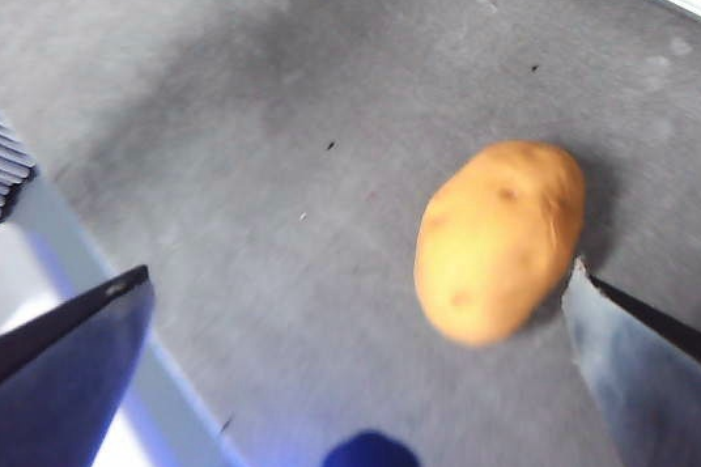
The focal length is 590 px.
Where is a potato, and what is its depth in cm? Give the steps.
Pixel: (502, 223)
Edge pixels: (429, 318), (568, 153)
Size in pixels = √((568 − 429)² + (318 − 153)²) = 216 px
Physical size ≈ 9.3 cm
Distance from the camera = focal length × physical size / size in pixels = 590 × 9.3 / 216 = 25.4 cm
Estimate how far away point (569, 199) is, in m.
0.246
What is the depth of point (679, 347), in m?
0.084
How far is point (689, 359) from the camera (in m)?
0.081
